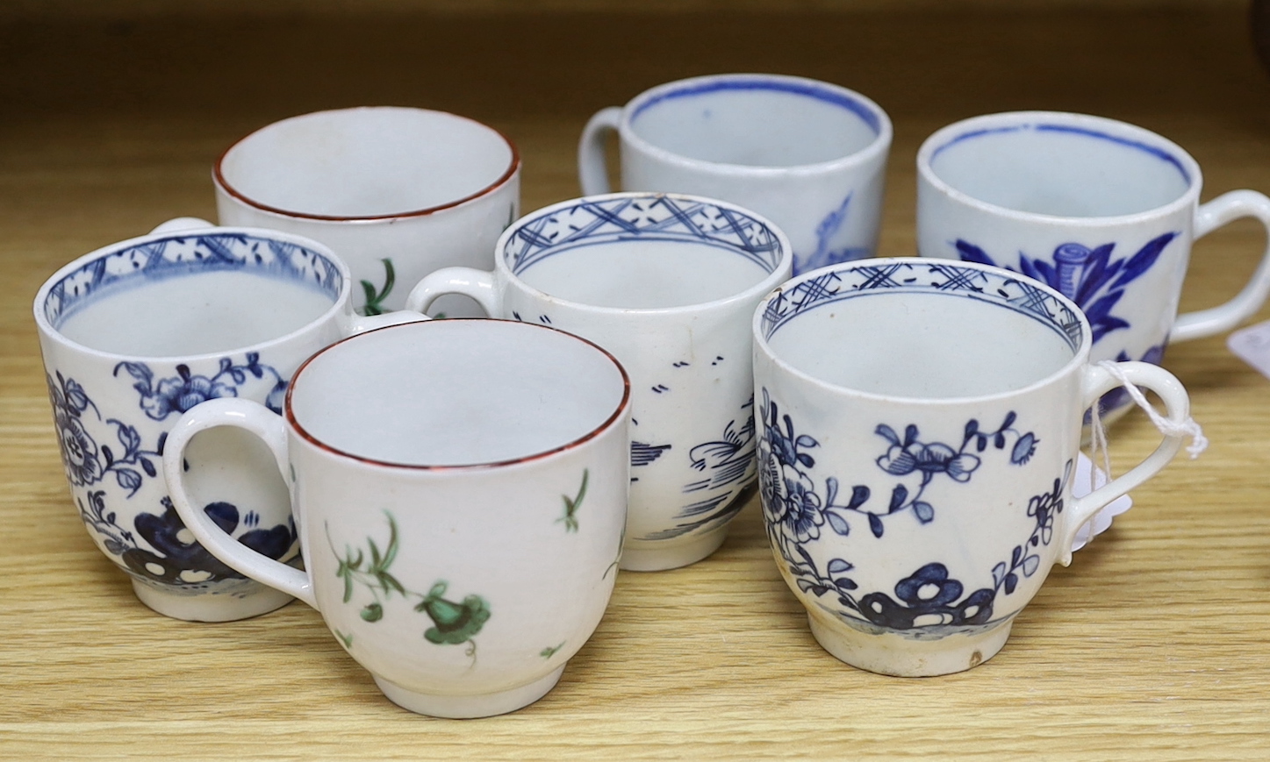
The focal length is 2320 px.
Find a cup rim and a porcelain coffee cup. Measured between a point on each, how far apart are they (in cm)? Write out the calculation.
Cup rim: pixel (921, 401), depth ≈ 40.6 cm
Porcelain coffee cup: pixel (445, 502), depth ≈ 39.4 cm
Offset across the image ≈ 8.4 cm
Depth offset = 40.6 - 39.4 = 1.2 cm
Distance = √(offset across the image² + depth offset²) = √(8.4² + 1.2²) = 8.5 cm
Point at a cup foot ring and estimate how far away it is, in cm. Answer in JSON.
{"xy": [907, 651], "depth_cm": 43.6}
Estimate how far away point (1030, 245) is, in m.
0.497
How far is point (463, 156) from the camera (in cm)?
54.8
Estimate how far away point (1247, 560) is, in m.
0.475
